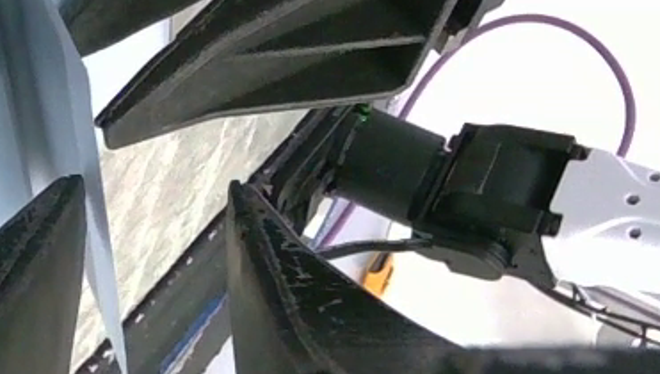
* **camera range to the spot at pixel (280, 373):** 7.0 cm
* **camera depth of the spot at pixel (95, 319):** 29.9 cm
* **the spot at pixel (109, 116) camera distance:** 17.1 cm
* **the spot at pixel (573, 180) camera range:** 44.8 cm
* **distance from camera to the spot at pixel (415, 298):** 126.2 cm
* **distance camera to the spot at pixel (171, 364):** 39.6 cm
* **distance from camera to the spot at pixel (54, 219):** 11.2 cm
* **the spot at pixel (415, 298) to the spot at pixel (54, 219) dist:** 117.4 cm
